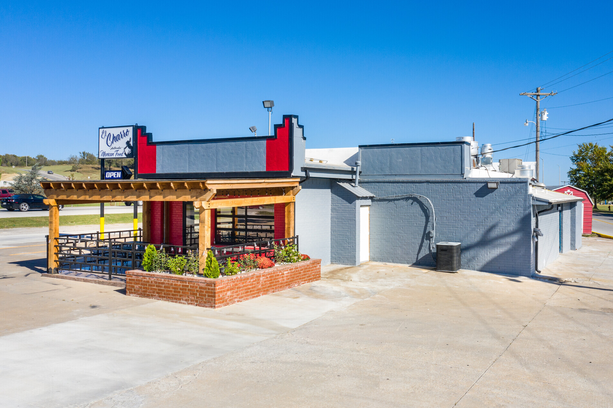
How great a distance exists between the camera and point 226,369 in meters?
6.95

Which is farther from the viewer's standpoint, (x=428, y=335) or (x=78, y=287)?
(x=78, y=287)

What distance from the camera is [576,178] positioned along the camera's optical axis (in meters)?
65.4

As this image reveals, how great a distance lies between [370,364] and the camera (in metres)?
7.18

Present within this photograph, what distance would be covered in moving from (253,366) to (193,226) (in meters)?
10.8

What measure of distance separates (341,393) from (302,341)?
2295mm

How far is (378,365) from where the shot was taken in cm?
712

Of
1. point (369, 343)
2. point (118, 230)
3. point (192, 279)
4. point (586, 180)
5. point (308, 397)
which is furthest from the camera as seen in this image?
point (586, 180)

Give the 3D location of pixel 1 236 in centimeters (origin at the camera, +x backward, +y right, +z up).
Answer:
(-2576, -1655, -178)

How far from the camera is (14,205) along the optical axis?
42.9 m

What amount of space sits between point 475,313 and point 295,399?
5.94 m

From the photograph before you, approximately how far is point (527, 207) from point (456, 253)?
2.67 meters

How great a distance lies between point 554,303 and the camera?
1142 centimetres

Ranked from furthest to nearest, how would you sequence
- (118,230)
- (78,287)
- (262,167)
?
(118,230) → (262,167) → (78,287)

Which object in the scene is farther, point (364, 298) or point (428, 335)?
point (364, 298)

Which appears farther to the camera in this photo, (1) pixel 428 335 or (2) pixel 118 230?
(2) pixel 118 230

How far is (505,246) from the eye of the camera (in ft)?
50.5

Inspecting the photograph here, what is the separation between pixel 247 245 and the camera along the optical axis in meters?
13.6

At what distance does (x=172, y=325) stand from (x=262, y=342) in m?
2.06

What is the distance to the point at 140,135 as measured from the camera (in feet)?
57.9

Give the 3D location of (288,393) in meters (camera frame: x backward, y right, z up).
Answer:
(-6.12, -0.24, -2.46)

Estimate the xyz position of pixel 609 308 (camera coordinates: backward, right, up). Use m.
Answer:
(-10.91, 7.06, -2.43)

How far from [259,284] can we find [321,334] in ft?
11.0
